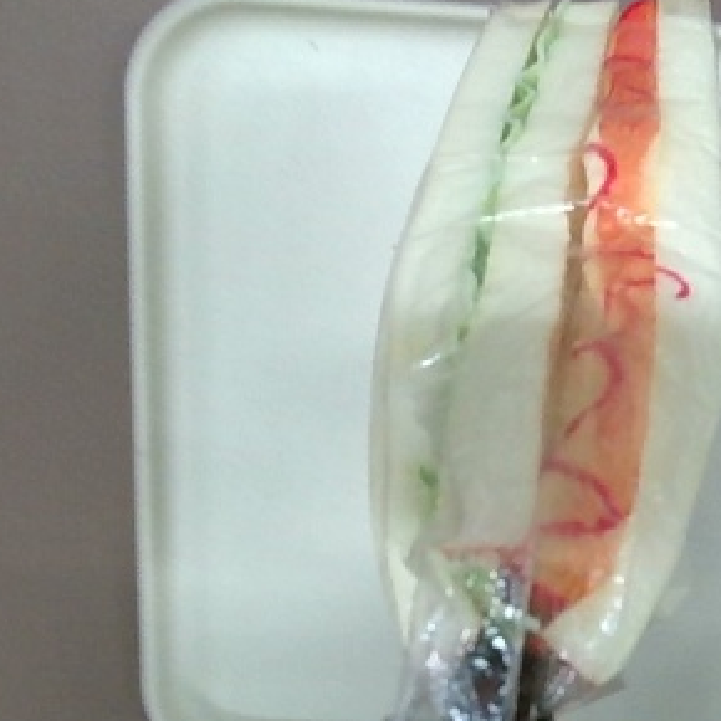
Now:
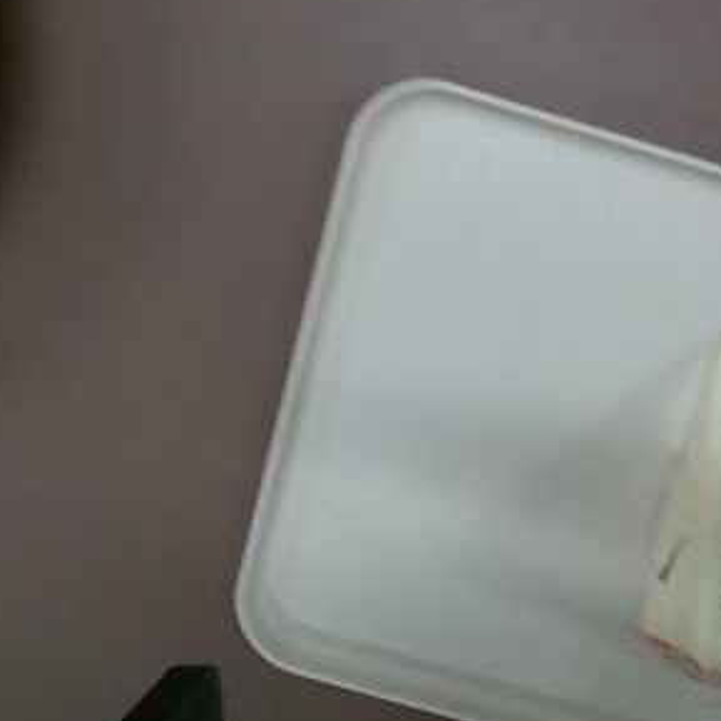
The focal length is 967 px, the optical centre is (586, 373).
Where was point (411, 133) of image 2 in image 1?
[211, 69]
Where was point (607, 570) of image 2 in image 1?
hidden
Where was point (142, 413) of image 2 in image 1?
out of view
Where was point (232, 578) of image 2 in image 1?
[140, 677]
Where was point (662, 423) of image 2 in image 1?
hidden
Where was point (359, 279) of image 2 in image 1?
[195, 274]
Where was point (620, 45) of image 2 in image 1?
out of view
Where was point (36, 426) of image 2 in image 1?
out of view
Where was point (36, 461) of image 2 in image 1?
out of view
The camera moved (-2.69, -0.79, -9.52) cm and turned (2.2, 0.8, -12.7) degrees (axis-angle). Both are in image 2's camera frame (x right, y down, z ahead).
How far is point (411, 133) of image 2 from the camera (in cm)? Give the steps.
In image 1: (211, 69)
Lens distortion: small
With the camera's turn undone = (211, 69) rotated by (-2.2, -0.8, 12.7) degrees = (272, 32)
Shift in x = 272 - 411 = -139 px
Pixels from centre = 272 - 586 = -314 px
Depth = (focal length · move right - pixels from centre · move ahead) / shift = (967 · (-2.69) - (-314) · (-9.52)) / (-139) = (-2601.23 - 2989.28) / (-139) = -5590.51 / (-139) = 40.2 cm
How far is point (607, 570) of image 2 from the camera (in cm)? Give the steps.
In image 1: hidden, so can't triangulate
Estimated depth ≈ 42.8 cm
